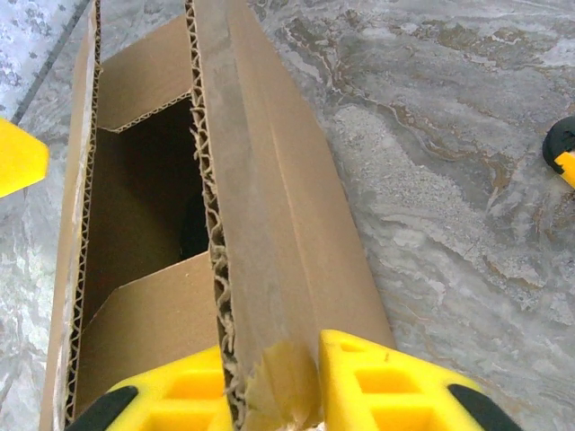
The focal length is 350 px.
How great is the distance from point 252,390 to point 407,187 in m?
0.263

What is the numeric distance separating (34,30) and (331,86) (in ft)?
2.047

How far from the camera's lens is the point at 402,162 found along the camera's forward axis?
1.004ft

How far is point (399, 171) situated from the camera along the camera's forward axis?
30.5 centimetres

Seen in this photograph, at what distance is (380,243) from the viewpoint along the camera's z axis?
288mm

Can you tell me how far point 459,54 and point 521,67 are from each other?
5.4 cm

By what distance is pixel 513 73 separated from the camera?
29.8 centimetres

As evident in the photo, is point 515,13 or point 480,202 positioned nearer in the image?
point 480,202

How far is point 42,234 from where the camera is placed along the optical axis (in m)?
0.458

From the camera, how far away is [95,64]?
0.626 ft

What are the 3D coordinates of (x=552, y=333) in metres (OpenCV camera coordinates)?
(0.171, 0.076, 0.224)

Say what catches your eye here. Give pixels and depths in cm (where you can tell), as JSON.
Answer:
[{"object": "table", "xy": [449, 180], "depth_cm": 28.5}, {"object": "express box", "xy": [134, 233]}]

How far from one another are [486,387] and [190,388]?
232 mm

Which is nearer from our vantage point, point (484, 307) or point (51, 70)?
point (484, 307)

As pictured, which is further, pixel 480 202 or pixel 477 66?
pixel 477 66

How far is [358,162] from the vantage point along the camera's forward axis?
1.058 feet

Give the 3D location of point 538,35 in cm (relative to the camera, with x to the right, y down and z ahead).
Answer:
(21.7, -15.7, 30.2)

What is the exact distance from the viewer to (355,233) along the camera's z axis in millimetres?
278
